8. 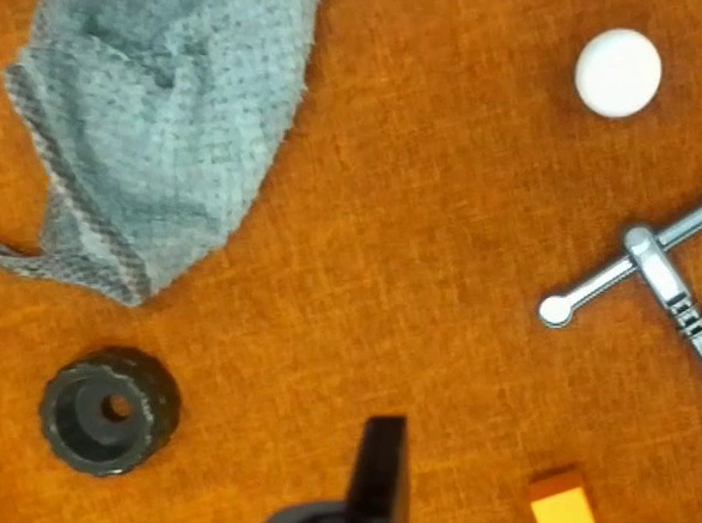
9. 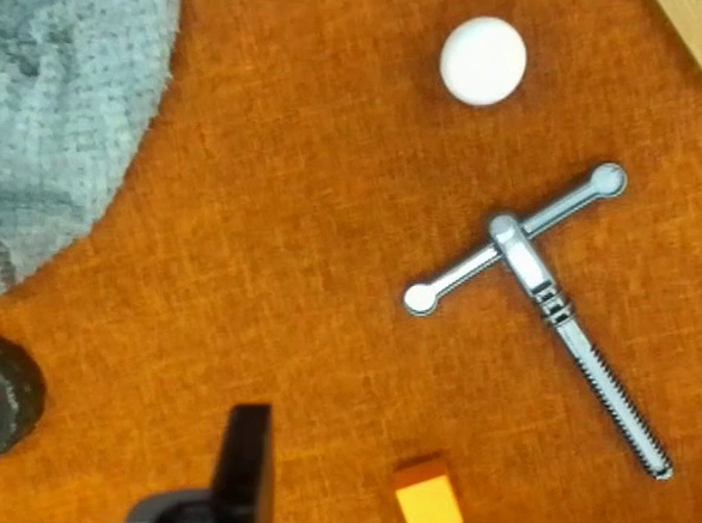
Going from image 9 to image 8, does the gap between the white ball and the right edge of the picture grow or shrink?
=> shrink
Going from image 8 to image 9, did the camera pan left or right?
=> right
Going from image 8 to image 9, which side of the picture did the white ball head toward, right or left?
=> left
